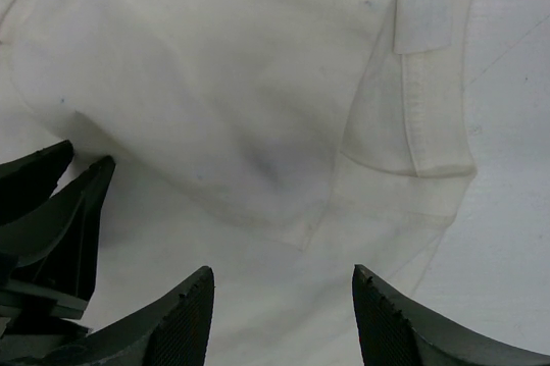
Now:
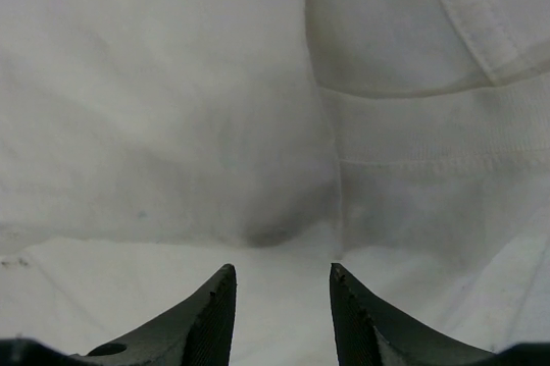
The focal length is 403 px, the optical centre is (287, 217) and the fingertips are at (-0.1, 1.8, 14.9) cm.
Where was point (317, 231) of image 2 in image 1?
[298, 229]
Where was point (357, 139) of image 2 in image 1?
[344, 181]
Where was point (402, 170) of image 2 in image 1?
[361, 207]
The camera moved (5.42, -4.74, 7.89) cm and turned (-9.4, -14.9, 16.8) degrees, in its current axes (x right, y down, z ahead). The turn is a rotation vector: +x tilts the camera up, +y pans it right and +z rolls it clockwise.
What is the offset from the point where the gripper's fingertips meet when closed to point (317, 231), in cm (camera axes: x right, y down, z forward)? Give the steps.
In image 1: (298, 229)
Lens distortion: small
With the camera's turn undone = (298, 229) rotated by (9.4, 14.9, -16.8) degrees = (399, 142)
Shift in y = 142 - 231 = -89 px
Pixels from centre = 142 - 217 = -75 px
Depth = (focal length × move down - pixels from centre × move ahead) / shift = (403 × (-4.74) - (-75) × 7.89) / (-89) = (-1910.22 - (-591.75)) / (-89) = -1318.47 / (-89) = 14.8 cm
Right of the camera = (x - centre x) × depth / focal length = (317 - 287) × 14.8 / 403 = 1.1 cm
Down from the camera = (y - centre y) × depth / focal length = (231 - 217) × 14.8 / 403 = 0.5 cm
Offset = (right, down, depth) - fingertips = (1.1, 0.5, 14.8) - (-0.1, 1.8, 14.9) = (1.2, -1.3, -0.1) cm
Between the fingers? maybe
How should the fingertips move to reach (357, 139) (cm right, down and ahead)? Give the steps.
In image 1: (344, 181)
Lens distortion: small
With the camera's turn undone = (344, 181) rotated by (9.4, 14.9, -16.8) degrees = (435, 75)
Shift in x = 435 - 357 = 78 px
Pixels from centre = 435 - 287 = 148 px
Depth = (focal length × move right - pixels from centre × move ahead) / shift = (403 × 5.42 - 148 × 7.89) / 78 = (2184.26 - 1167.72) / 78 = 1016.54 / 78 = 13.0 cm
Right of the camera = (x - centre x) × depth / focal length = (357 - 287) × 13.0 / 403 = 2.3 cm
Down from the camera = (y - centre y) × depth / focal length = (139 - 217) × 13.0 / 403 = -2.5 cm
Offset = (right, down, depth) - fingertips = (2.3, -2.5, 13.0) - (-0.1, 1.8, 14.9) = (2.4, -4.3, -1.9) cm
Between the fingers? no
